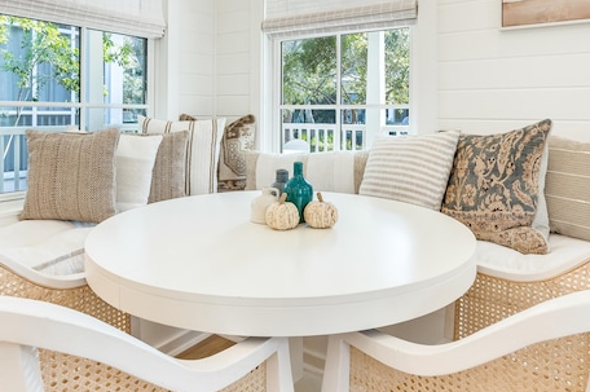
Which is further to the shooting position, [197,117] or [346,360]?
[197,117]

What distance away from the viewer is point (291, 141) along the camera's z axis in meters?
3.22

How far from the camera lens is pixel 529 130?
1.93 meters

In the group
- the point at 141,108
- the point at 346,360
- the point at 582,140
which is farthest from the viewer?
the point at 141,108

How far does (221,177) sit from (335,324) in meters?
2.20

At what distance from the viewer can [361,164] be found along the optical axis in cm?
243

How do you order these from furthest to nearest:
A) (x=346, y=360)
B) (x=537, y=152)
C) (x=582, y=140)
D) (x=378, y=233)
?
(x=582, y=140), (x=537, y=152), (x=378, y=233), (x=346, y=360)

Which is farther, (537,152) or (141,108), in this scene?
(141,108)

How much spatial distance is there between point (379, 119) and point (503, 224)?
1183 mm

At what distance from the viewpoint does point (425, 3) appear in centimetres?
257

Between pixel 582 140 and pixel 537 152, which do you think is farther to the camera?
pixel 582 140

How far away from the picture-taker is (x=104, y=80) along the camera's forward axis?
109 inches

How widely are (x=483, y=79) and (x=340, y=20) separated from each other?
2.99 feet

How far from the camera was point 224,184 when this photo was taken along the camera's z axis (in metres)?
2.95

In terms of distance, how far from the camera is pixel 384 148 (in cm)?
227

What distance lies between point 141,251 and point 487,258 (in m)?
1.24

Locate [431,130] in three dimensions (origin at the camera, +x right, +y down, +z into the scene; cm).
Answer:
(73, -36, 260)

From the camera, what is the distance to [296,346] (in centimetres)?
145

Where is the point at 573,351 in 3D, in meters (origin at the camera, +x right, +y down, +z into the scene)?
(0.38, 0.21, 0.69)

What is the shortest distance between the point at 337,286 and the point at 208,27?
2.86 meters

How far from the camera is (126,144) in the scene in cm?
234

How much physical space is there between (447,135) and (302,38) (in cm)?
139

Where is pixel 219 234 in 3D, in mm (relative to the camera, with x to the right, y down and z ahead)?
(-201, 102, 1266)
